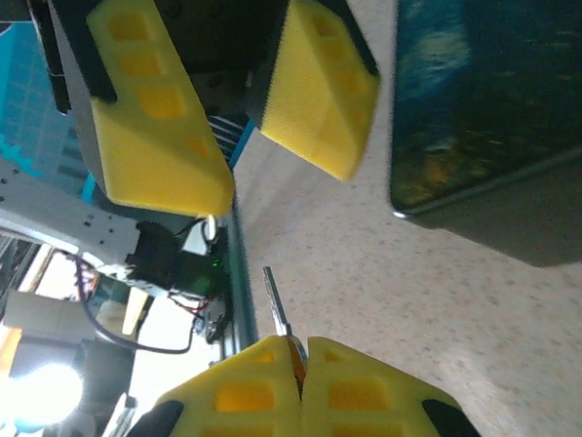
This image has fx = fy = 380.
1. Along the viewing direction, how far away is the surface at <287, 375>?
0.071 m.
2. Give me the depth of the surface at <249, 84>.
0.170 m.
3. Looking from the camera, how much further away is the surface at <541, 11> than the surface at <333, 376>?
0.040 m.
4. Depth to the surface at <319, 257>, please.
0.352 m.
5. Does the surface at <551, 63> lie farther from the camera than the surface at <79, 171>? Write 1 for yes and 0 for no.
0
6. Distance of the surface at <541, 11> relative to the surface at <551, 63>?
0.021 m.
